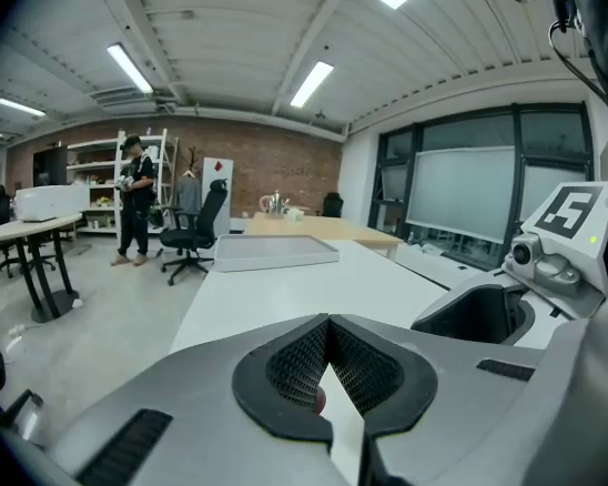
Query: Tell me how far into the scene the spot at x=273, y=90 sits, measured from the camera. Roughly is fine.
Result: around 8 ft
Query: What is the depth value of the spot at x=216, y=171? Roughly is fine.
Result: around 9 ft
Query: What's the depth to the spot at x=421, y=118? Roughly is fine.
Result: around 6 ft
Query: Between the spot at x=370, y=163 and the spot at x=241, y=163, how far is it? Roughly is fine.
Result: around 9 ft
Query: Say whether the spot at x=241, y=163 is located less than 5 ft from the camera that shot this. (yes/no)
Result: no
